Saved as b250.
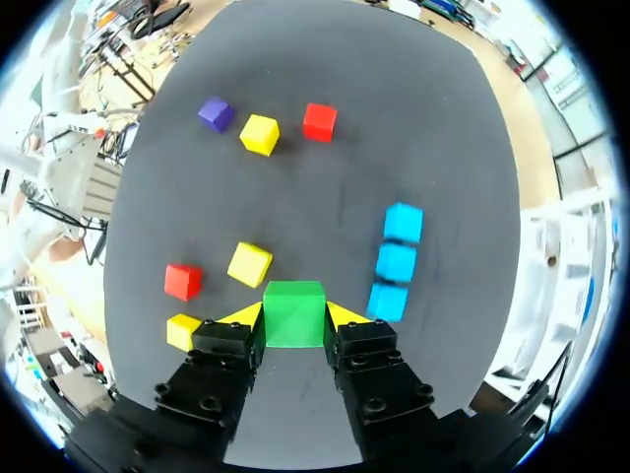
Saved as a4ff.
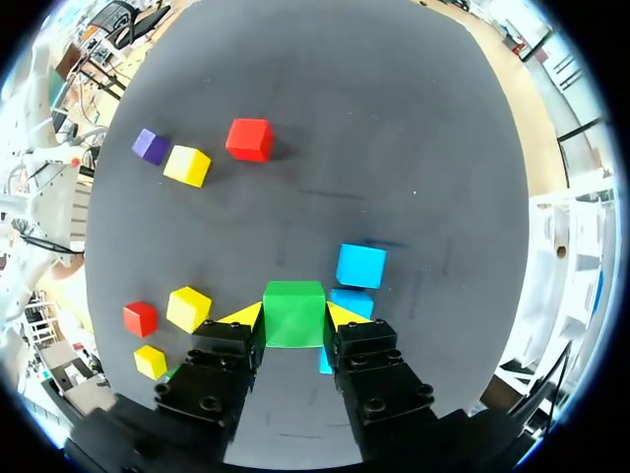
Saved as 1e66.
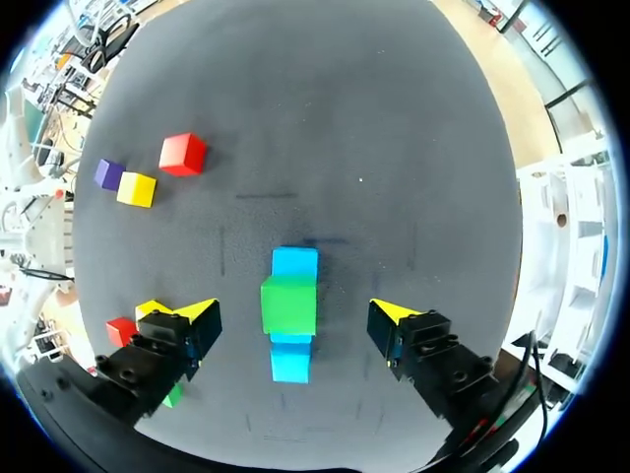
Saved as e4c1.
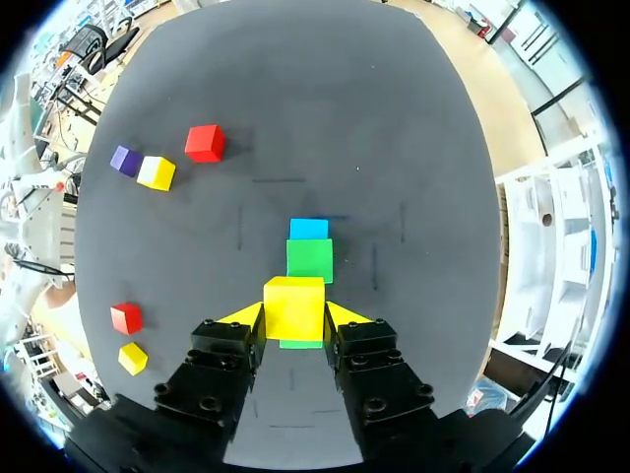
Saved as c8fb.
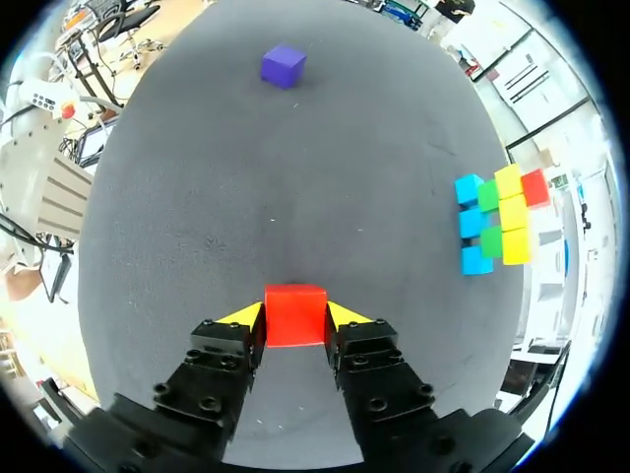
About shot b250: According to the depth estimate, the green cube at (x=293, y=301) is 3.7 in from the camera.
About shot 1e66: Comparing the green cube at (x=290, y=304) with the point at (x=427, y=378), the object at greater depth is the green cube at (x=290, y=304).
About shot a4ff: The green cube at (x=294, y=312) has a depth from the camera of 3.6 in.
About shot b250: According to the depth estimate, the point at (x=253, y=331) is 3.0 in from the camera.
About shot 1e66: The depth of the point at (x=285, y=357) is 5.4 in.
